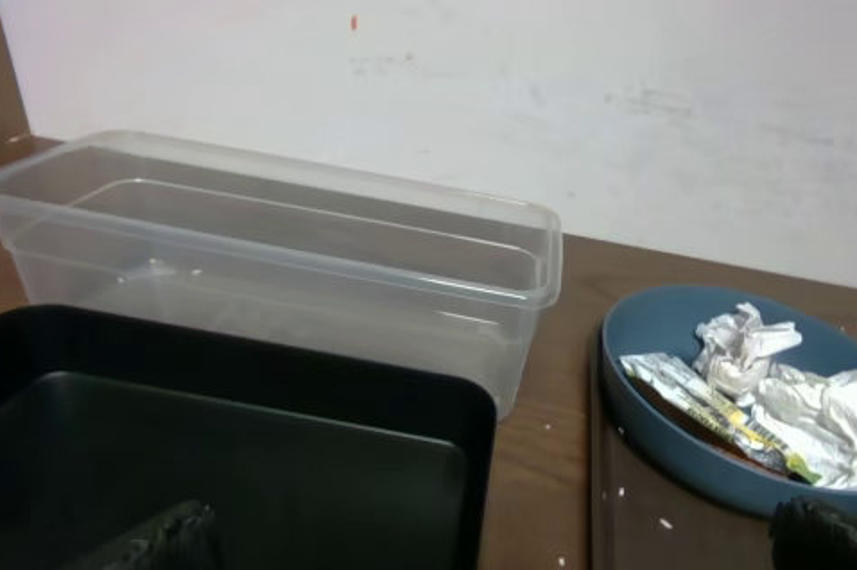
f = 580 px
(1) To keep clear of the white tissue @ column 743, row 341, which way should the gripper head, left or right, from the camera's view?
Solution: Left.
(2) Suppose the image is mirrored so that its left and right trade places. Is the white tissue then on the right or left side?
Solution: Left.
